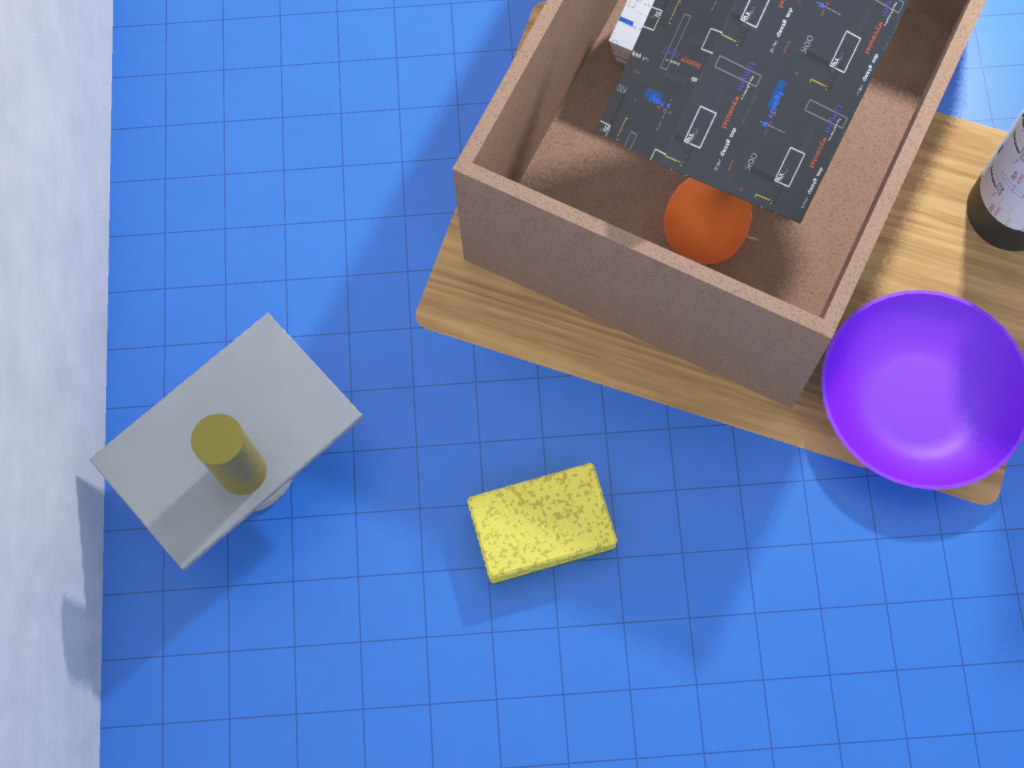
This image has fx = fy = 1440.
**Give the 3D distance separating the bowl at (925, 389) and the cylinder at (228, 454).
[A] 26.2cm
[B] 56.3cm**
[B] 56.3cm

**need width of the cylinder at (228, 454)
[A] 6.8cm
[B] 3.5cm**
[B] 3.5cm

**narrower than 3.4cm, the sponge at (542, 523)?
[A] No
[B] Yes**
[A] No

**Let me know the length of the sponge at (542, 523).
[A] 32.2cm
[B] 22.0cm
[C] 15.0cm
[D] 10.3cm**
[D] 10.3cm

